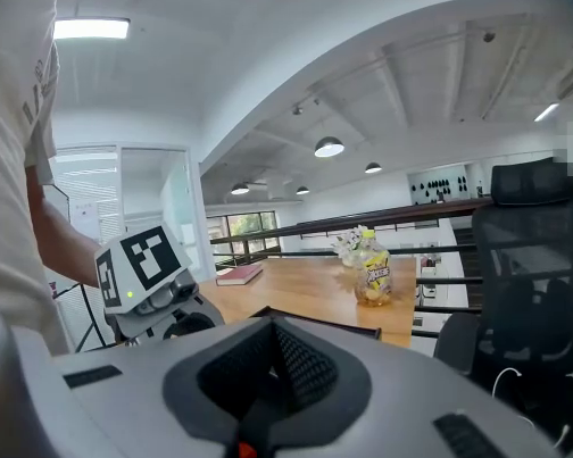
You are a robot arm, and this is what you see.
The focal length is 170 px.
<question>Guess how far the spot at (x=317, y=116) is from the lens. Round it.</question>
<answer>~13 feet.</answer>
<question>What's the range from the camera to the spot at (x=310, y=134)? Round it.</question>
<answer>~15 feet.</answer>
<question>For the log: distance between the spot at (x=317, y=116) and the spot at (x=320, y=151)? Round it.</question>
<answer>~6 feet.</answer>
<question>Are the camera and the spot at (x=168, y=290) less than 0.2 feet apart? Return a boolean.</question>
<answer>False</answer>
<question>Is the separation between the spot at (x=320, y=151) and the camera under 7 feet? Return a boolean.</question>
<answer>False</answer>
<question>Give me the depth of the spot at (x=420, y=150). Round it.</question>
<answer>~16 feet.</answer>
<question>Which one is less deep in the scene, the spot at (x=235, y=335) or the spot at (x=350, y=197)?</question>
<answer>The spot at (x=235, y=335).</answer>
